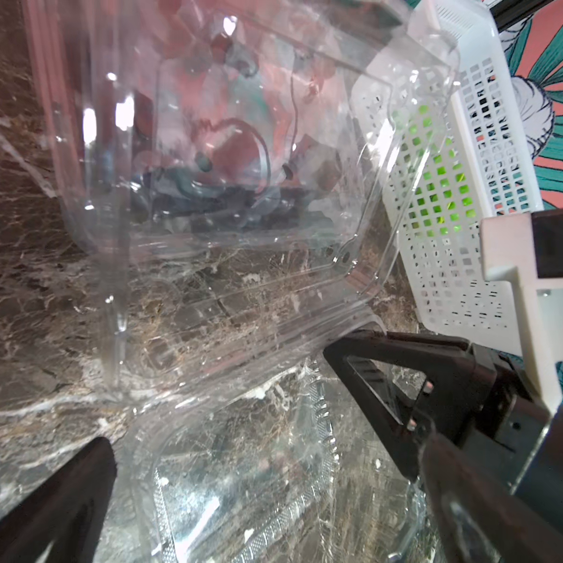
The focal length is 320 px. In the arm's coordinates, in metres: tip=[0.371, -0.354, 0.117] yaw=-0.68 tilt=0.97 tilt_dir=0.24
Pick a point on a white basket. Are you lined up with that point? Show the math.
White basket: at (477, 180)
Going straight down, the gripper lands at: (143, 412)
Gap right in the image: about 0.213 m
Gap up in the image: about 0.154 m
Image right, in the arm's axes = (cos(yaw), sin(yaw)) = (cos(-0.68), sin(-0.68)) = (0.778, -0.629)
Image up, in the arm's axes = (-sin(yaw), cos(yaw)) = (0.629, 0.778)
Move = gap right * image right + gap up * image up = 0.213 * (0.778, -0.629) + 0.154 * (0.629, 0.778) = (0.263, -0.014) m
Goal = tip + move = (0.371, -0.354) + (0.263, -0.014) = (0.634, -0.368) m
Length of the move = sqrt(0.263^2 + (-0.014)^2) = 0.263 m
Lined up (within 0.02 m)? 0.263 >= 0.02, so no
